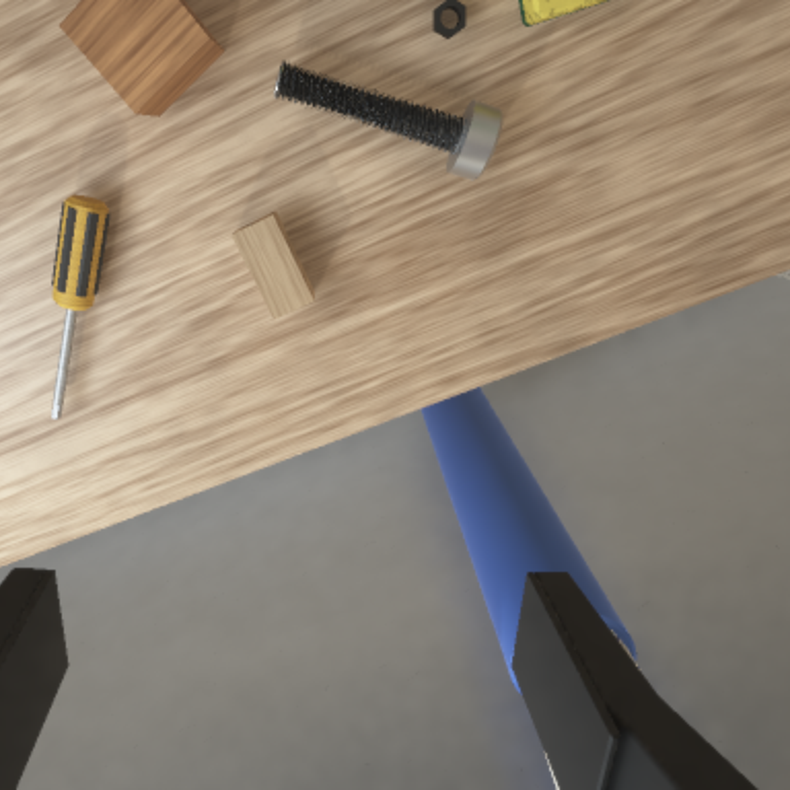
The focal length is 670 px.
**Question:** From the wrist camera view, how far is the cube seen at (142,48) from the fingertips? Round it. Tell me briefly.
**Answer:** Around 30 cm to the cube seen at (142,48).

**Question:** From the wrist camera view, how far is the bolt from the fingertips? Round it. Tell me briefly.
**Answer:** Around 31 cm to the bolt.

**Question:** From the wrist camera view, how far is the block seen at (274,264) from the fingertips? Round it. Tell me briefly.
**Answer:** Around 30 cm to the block seen at (274,264).

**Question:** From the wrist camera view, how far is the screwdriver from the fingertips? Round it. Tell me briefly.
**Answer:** Around 33 cm to the screwdriver.

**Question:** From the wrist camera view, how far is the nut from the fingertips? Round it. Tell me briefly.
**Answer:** Around 35 cm to the nut.

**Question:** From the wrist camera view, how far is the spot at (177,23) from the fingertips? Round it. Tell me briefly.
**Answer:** Around 30 cm to the spot at (177,23).

